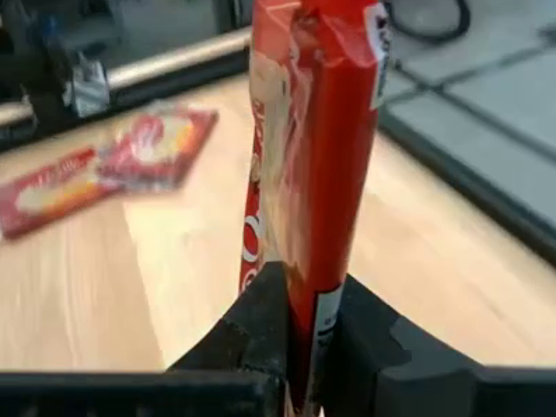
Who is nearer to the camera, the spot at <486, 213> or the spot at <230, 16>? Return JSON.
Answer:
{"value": "spot at <486, 213>"}
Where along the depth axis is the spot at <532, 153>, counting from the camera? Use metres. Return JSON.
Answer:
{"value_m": 1.80}
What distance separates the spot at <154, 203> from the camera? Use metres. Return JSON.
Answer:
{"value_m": 0.49}
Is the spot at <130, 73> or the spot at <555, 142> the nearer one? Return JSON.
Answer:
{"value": "spot at <130, 73>"}
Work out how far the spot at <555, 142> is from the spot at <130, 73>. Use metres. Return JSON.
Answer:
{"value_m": 1.71}
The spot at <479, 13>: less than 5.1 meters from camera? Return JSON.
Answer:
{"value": true}
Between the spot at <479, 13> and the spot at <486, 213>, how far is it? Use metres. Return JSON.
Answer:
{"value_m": 2.96}
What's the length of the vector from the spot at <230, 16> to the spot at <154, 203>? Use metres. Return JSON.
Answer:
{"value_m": 2.60}
